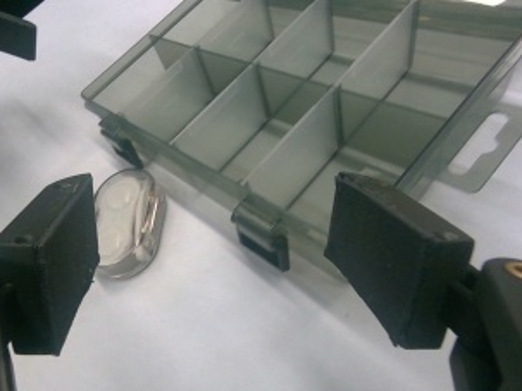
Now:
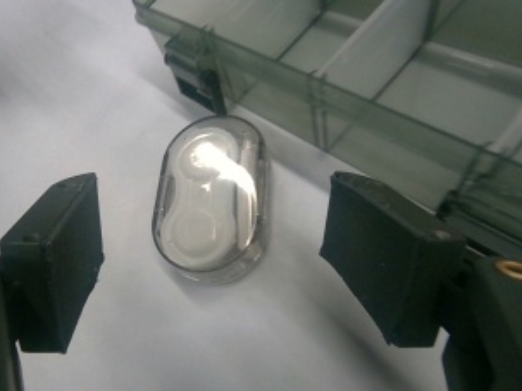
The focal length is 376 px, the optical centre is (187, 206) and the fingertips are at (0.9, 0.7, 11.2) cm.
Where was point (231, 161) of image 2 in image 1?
[135, 197]
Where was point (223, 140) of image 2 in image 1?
[132, 185]
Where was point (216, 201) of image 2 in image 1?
[122, 222]
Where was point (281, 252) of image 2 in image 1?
[165, 257]
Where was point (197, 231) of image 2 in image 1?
[108, 242]
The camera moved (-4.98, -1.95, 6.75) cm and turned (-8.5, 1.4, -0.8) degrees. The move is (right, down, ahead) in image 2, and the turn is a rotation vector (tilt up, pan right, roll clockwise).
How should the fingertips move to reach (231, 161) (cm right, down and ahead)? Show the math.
Same point in image 1: (135, 197)
Lens distortion: small
With the camera's turn undone = (135, 197) rotated by (8.5, -1.4, 0.8) degrees = (125, 140)
Parallax in x = 125 - 231 = -106 px
Pixels from centre = 125 - 187 = -62 px
Depth = (focal length * move right - pixels from centre * move ahead) / parallax = (376 * (-4.98) - (-62) * 6.75) / (-106) = (-1872.48 - (-418.5)) / (-106) = -1453.98 / (-106) = 13.7 cm
Right of the camera = (x - centre x) * depth / focal length = (231 - 187) * 13.7 / 376 = 1.6 cm
Down from the camera = (y - centre y) * depth / focal length = (161 - 206) * 13.7 / 376 = -1.6 cm
Offset = (right, down, depth) - fingertips = (1.6, -1.6, 13.7) - (0.9, 0.7, 11.2) = (0.7, -2.3, 2.5) cm
Would the fingertips close on that exact spot? no
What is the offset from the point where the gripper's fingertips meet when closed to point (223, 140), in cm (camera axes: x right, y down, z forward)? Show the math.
Same point in image 1: (132, 185)
Lens distortion: small
With the camera's turn undone = (132, 185) rotated by (8.5, -1.4, 0.8) degrees = (122, 127)
Parallax in x = 122 - 223 = -101 px
Pixels from centre = 122 - 187 = -65 px
Depth = (focal length * move right - pixels from centre * move ahead) / parallax = (376 * (-4.98) - (-65) * 6.75) / (-101) = (-1872.48 - (-438.75)) / (-101) = -1433.73 / (-101) = 14.2 cm
Right of the camera = (x - centre x) * depth / focal length = (223 - 187) * 14.2 / 376 = 1.4 cm
Down from the camera = (y - centre y) * depth / focal length = (140 - 206) * 14.2 / 376 = -2.5 cm
Offset = (right, down, depth) - fingertips = (1.4, -2.5, 14.2) - (0.9, 0.7, 11.2) = (0.5, -3.2, 3.0) cm
Would the fingertips close on that exact spot? no
